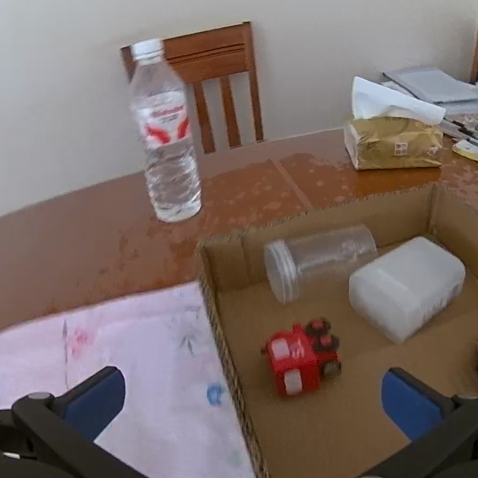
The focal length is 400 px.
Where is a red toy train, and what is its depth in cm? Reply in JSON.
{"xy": [304, 355], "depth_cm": 26.2}
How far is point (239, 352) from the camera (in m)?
0.314
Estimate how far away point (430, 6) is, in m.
1.109
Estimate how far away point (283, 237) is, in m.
0.346
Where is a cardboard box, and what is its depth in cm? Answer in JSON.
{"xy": [334, 433], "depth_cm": 25.1}
